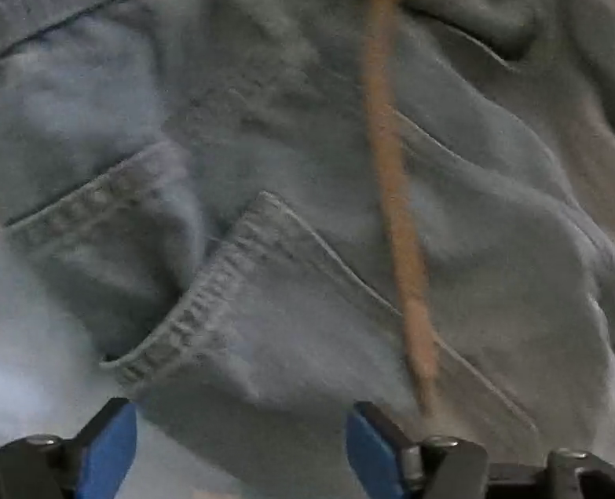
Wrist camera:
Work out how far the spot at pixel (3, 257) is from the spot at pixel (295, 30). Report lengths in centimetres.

15.2 centimeters.

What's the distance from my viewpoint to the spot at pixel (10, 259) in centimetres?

17.6 centimeters.

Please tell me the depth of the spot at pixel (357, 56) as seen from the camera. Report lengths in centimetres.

24.7 centimeters.

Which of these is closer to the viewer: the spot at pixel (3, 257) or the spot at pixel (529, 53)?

The spot at pixel (3, 257).

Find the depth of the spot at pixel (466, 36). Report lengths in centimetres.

29.4 centimeters.

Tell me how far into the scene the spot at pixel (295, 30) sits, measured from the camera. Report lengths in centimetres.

24.1 centimeters.

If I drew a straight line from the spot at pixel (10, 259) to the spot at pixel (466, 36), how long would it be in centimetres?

25.0 centimeters.

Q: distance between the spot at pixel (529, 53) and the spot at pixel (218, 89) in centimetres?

20.0 centimeters.

